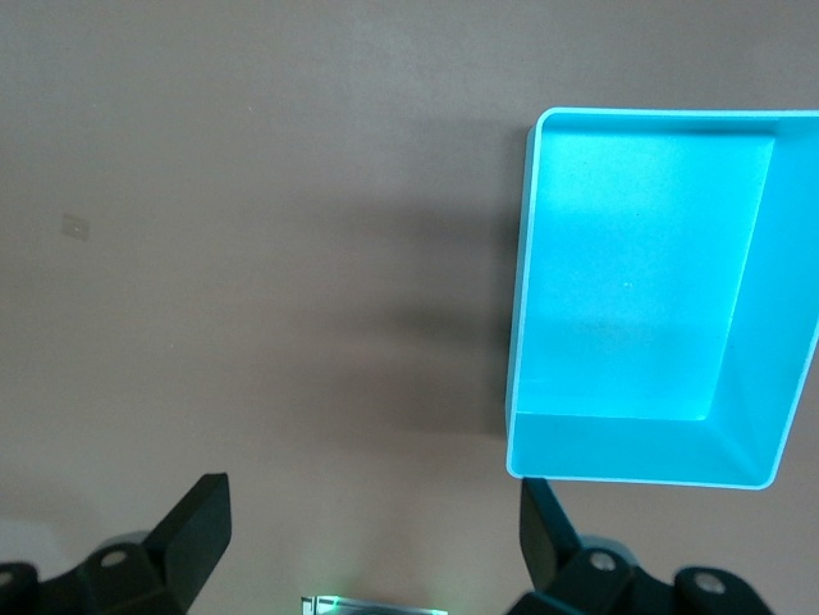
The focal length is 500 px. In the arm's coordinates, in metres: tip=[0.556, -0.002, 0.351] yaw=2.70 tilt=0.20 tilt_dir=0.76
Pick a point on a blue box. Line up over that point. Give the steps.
Blue box: at (667, 319)
Where the gripper would land: (423, 264)
Error right in the picture: about 0.248 m
Error up in the picture: about -0.057 m
Picture right, in the arm's axes = (cos(yaw), sin(yaw)) = (cos(2.70), sin(2.70)) = (-0.904, 0.427)
Picture up, in the arm's axes = (-sin(yaw), cos(yaw)) = (-0.427, -0.904)
Move = error right * picture right + error up * picture up = 0.248 * (-0.904, 0.427) + (-0.057) * (-0.427, -0.904) = (-0.200, 0.157) m
New position = tip + move = (0.556, -0.002) + (-0.200, 0.157) = (0.356, 0.155) m
Distance to move = sqrt((-0.200)^2 + 0.157^2) = 0.254 m
Already lined up (within 0.02 m)? 0.254 >= 0.02, so no
